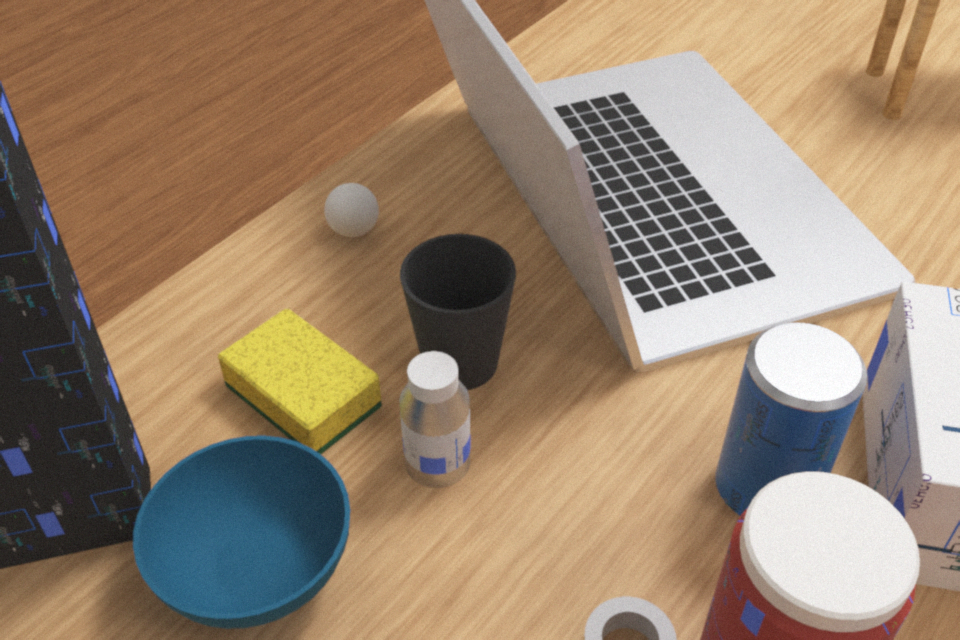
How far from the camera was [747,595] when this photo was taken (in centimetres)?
48.0

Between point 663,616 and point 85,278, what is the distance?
1.851 metres

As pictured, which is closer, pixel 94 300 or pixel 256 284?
pixel 256 284

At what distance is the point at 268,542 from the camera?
64.2cm

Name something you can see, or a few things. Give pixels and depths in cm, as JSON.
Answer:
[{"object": "cup", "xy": [460, 286], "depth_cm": 73.6}, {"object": "bowl", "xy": [243, 531], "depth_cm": 64.7}]

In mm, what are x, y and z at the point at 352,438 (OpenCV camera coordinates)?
(-85, 79, 702)

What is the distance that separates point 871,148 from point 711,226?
0.656 feet

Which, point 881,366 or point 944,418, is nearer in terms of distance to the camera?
point 944,418

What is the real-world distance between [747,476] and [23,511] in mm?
423

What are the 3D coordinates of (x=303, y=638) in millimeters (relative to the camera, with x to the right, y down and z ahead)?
(-101, 183, 602)

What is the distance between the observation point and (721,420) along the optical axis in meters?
0.712

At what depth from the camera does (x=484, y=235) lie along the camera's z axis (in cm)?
84.5

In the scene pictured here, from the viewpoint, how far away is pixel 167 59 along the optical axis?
2.758 m

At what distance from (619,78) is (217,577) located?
595mm

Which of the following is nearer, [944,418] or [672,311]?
[944,418]

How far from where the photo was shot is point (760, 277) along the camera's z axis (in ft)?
2.595

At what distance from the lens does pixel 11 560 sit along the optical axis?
2.068 feet

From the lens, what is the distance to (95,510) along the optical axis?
61.8 cm
